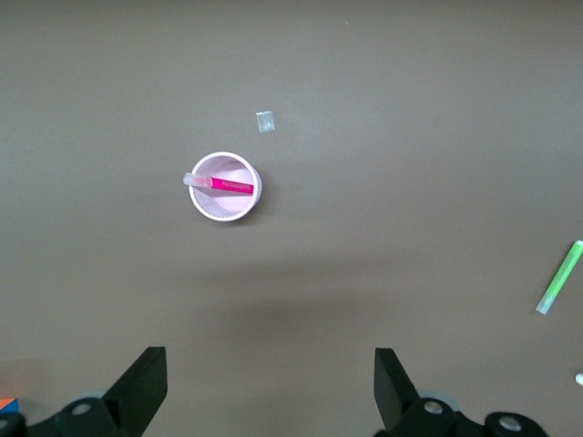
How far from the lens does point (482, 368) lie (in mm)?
600

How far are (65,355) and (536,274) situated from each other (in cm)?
79.6

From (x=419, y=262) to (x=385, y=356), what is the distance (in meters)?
0.465

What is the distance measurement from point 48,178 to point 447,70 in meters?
0.638

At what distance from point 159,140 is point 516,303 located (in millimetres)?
636

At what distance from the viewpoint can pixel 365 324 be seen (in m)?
0.586

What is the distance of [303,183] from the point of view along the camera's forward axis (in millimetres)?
553

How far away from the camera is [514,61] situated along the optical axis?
529mm

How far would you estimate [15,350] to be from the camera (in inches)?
23.03

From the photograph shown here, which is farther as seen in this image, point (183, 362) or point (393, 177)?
point (183, 362)

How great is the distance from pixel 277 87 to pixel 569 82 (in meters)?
0.446

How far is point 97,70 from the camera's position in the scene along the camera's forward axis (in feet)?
1.726

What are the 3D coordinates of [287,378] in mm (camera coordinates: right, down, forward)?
(-12, 265, 598)

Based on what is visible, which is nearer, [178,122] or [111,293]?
[178,122]

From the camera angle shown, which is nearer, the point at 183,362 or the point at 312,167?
the point at 312,167

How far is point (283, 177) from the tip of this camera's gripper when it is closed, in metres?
0.409

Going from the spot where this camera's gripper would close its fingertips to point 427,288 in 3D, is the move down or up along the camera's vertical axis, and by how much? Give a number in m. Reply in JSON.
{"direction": "down", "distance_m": 0.046}

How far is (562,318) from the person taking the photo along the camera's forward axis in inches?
23.18

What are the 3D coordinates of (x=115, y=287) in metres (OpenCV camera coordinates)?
(-0.292, 0.106, 0.573)

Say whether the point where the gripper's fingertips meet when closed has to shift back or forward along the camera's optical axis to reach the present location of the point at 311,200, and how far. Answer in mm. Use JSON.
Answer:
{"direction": "forward", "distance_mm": 392}

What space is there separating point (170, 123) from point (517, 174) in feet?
1.797

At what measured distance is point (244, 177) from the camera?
54.2 centimetres

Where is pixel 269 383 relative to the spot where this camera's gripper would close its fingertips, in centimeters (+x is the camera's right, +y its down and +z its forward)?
(-3.3, 21.3, 43.5)

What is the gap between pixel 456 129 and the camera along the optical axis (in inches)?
21.37

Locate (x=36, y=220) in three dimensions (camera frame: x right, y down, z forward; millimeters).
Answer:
(-410, -3, 557)
